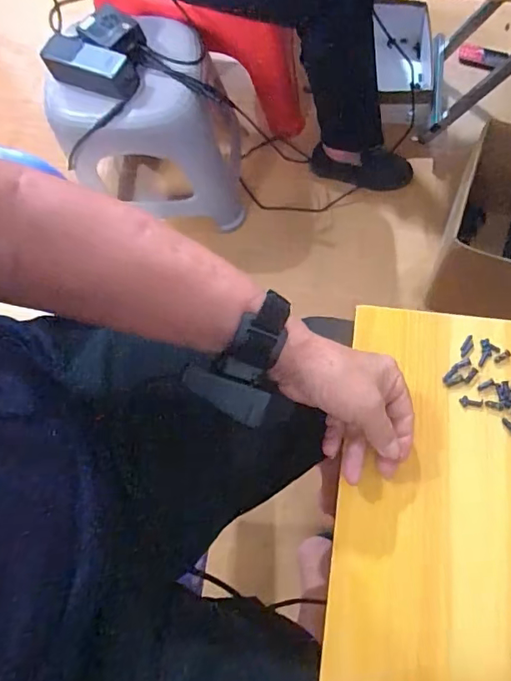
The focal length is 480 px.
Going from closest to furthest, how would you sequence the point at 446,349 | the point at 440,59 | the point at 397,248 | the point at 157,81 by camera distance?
the point at 446,349 < the point at 157,81 < the point at 397,248 < the point at 440,59

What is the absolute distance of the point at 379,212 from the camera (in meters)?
1.05

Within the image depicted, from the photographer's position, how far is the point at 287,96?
1111mm

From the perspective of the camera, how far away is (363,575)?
383 millimetres

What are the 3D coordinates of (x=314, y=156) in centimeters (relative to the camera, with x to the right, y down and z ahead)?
(15.2, -43.2, 110.1)

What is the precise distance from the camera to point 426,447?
402 millimetres

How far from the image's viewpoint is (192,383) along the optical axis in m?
0.38

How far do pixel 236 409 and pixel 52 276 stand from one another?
0.15 m

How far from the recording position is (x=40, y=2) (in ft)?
5.54

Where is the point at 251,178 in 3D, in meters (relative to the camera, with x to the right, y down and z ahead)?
(0.008, -0.393, 1.177)

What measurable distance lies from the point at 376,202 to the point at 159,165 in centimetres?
46.6

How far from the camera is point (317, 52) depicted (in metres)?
1.00

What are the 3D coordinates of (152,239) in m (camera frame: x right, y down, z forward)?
(-0.063, -0.070, 0.348)

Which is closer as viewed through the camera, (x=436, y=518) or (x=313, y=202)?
(x=436, y=518)

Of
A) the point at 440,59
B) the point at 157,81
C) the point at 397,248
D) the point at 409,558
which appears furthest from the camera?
the point at 440,59

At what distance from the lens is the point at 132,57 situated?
0.89 meters

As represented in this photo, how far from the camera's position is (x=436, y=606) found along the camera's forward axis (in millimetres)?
364

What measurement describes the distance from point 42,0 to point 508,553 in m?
2.00

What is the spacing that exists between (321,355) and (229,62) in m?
1.18

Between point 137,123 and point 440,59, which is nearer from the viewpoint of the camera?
point 137,123

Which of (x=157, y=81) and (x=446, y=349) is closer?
(x=446, y=349)

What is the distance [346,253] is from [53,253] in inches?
32.12

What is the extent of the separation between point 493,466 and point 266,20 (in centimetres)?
91.5
